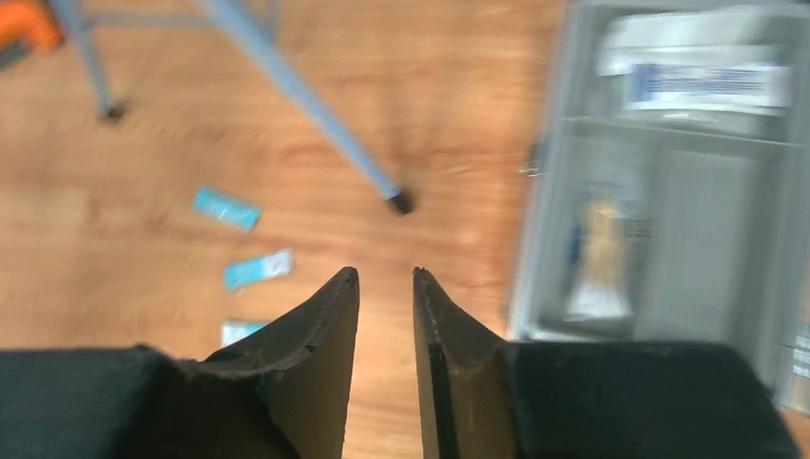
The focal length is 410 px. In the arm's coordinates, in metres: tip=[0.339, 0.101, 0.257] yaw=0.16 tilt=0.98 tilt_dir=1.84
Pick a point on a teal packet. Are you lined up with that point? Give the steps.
Teal packet: at (223, 207)
Going straight down, the gripper lands at: (439, 270)
Error right in the picture ≈ -0.226 m
Error up in the picture ≈ 0.066 m
Picture right, in the arm's axes = (cos(yaw), sin(yaw)) = (cos(0.16), sin(0.16)) = (0.987, 0.159)
Picture up, in the arm's axes = (-sin(yaw), cos(yaw)) = (-0.159, 0.987)
Move = error right × picture right + error up × picture up = -0.226 × (0.987, 0.159) + 0.066 × (-0.159, 0.987) = (-0.234, 0.029) m
Target = tip + move = (0.339, 0.101) + (-0.234, 0.029) = (0.105, 0.130) m
Length of the move = √((-0.234)² + 0.029²) = 0.236 m
Lined up (within 0.02 m)? 0.236 ≥ 0.02, so no
